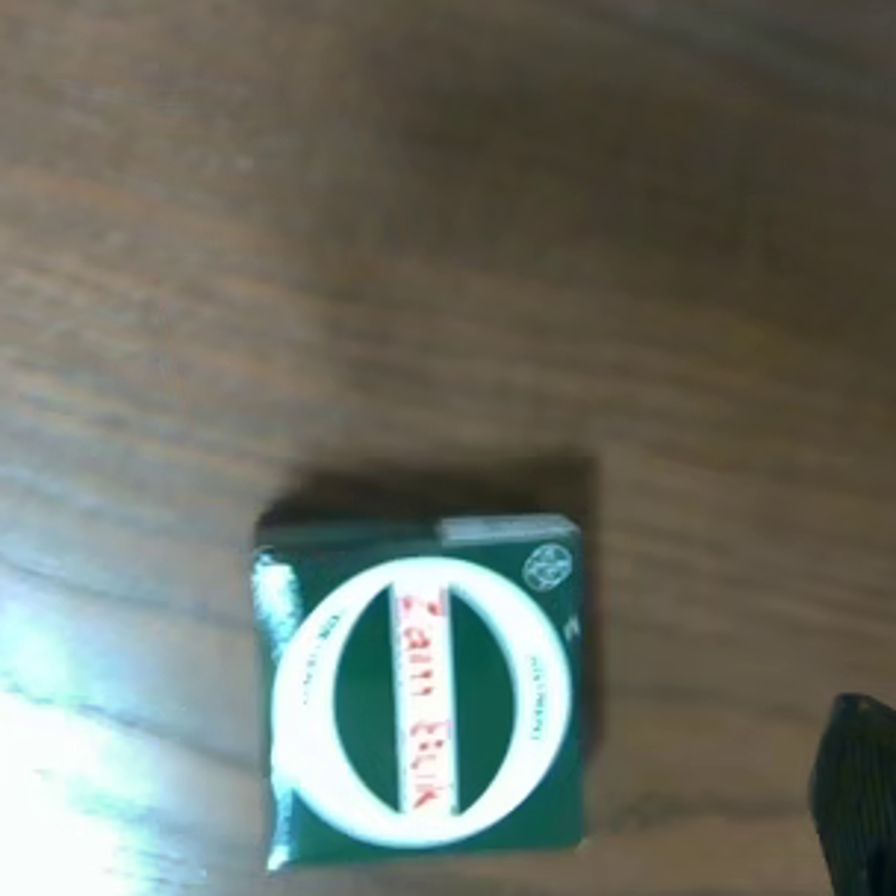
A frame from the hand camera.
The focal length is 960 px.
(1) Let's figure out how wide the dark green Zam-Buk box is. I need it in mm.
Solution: 59 millimeters
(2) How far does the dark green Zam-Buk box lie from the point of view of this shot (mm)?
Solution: 181 millimeters
